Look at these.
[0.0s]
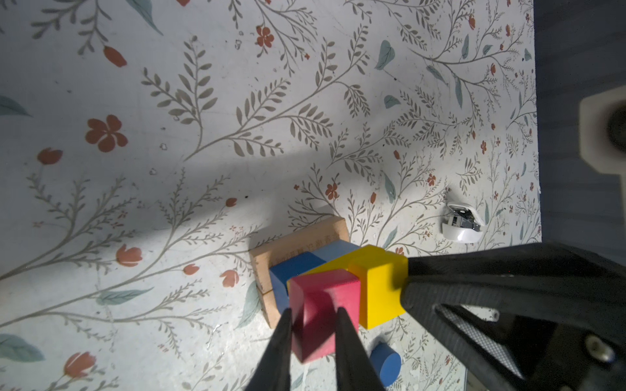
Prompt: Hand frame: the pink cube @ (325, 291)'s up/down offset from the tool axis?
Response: up 1.2 cm

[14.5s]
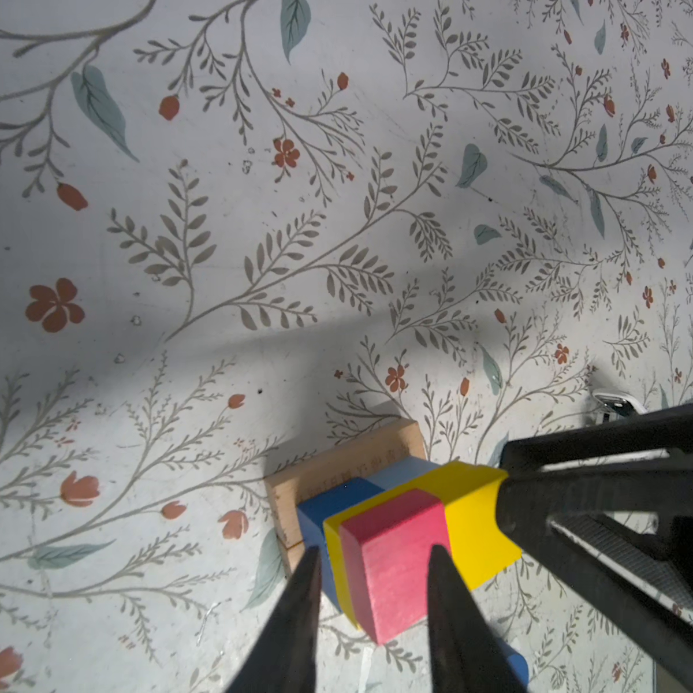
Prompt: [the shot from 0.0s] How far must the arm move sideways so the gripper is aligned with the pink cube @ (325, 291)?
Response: right 0.6 cm

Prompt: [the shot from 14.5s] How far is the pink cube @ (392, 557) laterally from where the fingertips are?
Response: right 0.6 cm

